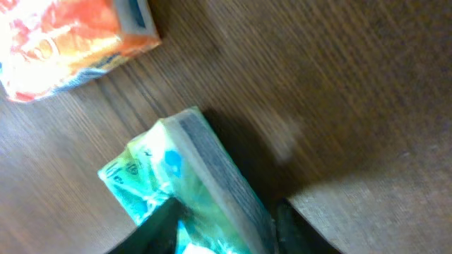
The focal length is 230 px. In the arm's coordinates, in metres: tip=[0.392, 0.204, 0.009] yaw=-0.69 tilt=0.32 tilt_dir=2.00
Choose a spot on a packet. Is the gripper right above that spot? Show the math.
Packet: at (69, 39)
Spot straight below the gripper: (223, 210)
Offset right in the picture ≈ -0.055 m
Offset up in the picture ≈ 0.066 m
Picture right, in the arm's axes = (cos(yaw), sin(yaw)) = (cos(-0.69), sin(-0.69)) = (0.771, -0.637)
Picture up, in the arm's axes = (-sin(yaw), cos(yaw)) = (0.637, 0.771)
Move = offset right * picture right + offset up * picture up = -0.055 * (0.771, -0.637) + 0.066 * (0.637, 0.771) = (0.000, 0.086) m
New position = tip + move = (0.392, 0.204) + (0.000, 0.086) = (0.392, 0.290) m
Length of the move = sqrt(0.000^2 + 0.086^2) = 0.086 m
Lined up (within 0.02 m)? 0.086 >= 0.02, so no
